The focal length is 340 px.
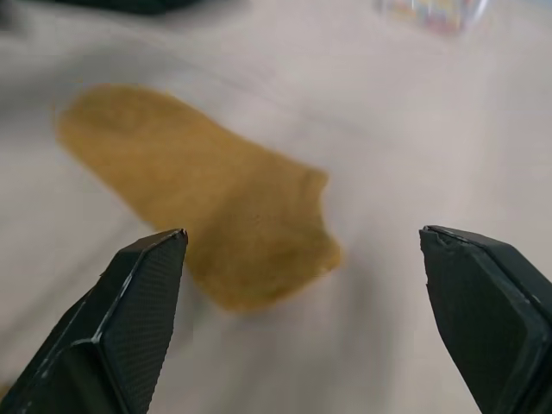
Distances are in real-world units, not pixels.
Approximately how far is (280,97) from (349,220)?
11.0 cm

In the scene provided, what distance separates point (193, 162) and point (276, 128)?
0.196 feet

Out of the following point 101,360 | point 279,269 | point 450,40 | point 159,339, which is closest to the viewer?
point 101,360

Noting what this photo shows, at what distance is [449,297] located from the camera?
8.1 centimetres

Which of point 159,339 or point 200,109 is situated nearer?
point 159,339

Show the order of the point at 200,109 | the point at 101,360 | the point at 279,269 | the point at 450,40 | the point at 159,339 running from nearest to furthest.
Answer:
1. the point at 101,360
2. the point at 159,339
3. the point at 279,269
4. the point at 200,109
5. the point at 450,40

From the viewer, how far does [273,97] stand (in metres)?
0.235

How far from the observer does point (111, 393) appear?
60mm

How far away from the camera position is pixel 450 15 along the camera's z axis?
33.7cm

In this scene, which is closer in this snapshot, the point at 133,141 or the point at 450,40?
the point at 133,141

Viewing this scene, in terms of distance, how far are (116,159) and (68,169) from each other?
0.024 m

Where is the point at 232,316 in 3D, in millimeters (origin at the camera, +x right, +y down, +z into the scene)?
(-14, 41, 127)

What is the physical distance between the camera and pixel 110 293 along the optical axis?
0.064 m

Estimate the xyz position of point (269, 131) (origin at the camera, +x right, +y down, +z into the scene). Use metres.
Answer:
(-0.001, -0.048, 0.212)

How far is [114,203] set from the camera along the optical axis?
164 mm

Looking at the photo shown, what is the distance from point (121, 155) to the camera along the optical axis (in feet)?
0.608

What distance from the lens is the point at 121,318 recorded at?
0.201ft

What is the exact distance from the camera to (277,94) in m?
0.237

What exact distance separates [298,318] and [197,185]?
87 millimetres

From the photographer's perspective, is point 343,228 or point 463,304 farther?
point 343,228

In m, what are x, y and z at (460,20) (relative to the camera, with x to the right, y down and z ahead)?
(0.192, -0.190, 0.336)

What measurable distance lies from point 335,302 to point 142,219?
0.095 metres
